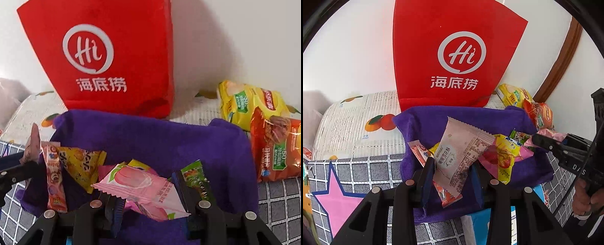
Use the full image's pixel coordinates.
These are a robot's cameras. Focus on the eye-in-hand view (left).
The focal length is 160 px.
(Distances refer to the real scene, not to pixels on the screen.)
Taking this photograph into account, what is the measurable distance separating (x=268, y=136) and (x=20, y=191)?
1.322 feet

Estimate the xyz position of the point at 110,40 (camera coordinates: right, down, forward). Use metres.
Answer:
(-0.051, -0.107, 0.178)

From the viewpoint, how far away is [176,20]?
251mm

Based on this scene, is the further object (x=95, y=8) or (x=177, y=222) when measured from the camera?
(x=177, y=222)

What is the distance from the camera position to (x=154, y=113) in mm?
278

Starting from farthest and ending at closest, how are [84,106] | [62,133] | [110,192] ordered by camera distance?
[84,106] > [62,133] > [110,192]

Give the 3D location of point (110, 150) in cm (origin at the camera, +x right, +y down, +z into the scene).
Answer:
(-6.8, 4.7, 25.7)

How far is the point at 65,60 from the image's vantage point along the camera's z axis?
0.21m

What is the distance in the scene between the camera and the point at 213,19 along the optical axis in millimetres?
234

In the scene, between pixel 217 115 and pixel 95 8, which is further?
pixel 217 115

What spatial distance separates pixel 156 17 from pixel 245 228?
7.94 inches

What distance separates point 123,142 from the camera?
0.26m

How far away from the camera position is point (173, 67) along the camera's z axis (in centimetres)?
33.0

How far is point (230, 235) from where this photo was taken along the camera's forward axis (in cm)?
5.8

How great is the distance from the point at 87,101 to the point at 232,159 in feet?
0.88

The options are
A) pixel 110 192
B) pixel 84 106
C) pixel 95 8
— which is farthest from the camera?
pixel 84 106

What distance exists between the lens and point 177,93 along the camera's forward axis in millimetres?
352

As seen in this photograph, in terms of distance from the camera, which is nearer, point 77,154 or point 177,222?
point 177,222

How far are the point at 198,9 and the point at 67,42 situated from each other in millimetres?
230

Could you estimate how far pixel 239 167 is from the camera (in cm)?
18.8

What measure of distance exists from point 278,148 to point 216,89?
0.694 feet

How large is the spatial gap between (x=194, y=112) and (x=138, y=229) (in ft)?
0.77

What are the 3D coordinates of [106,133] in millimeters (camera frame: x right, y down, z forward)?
(-78, 20, 271)
